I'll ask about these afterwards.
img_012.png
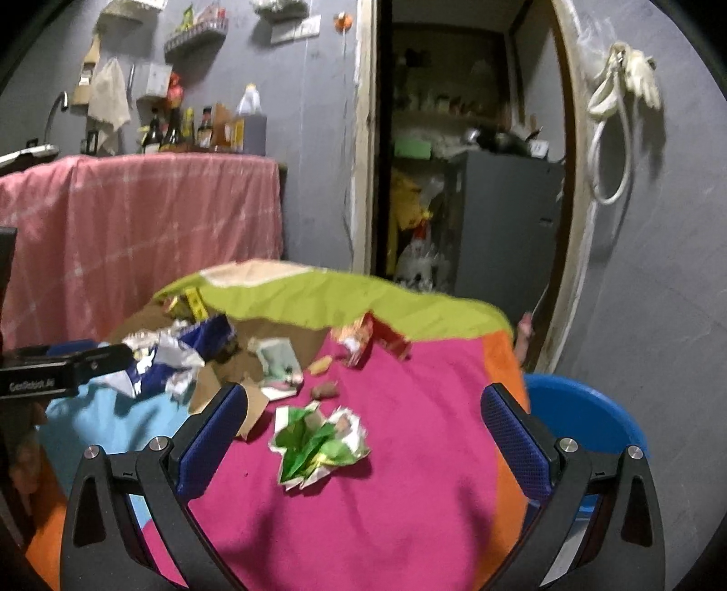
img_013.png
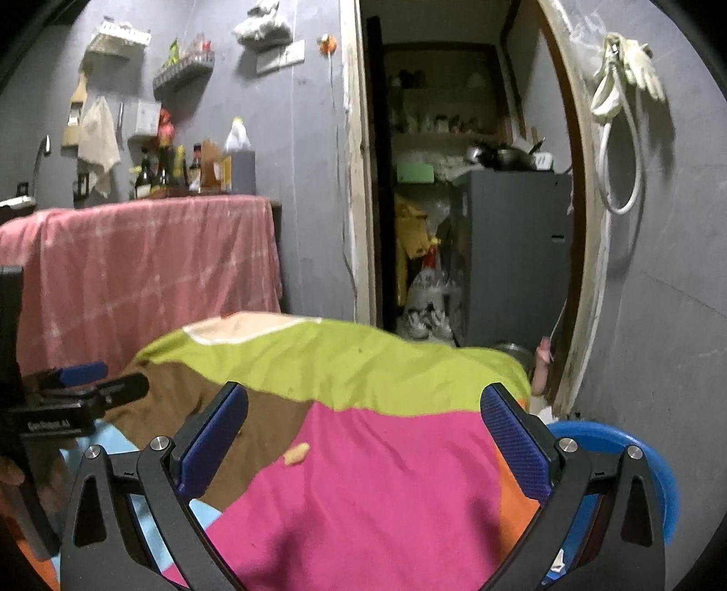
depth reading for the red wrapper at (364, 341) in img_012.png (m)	0.251
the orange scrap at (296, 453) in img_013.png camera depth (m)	0.188
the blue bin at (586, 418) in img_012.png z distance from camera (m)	0.310
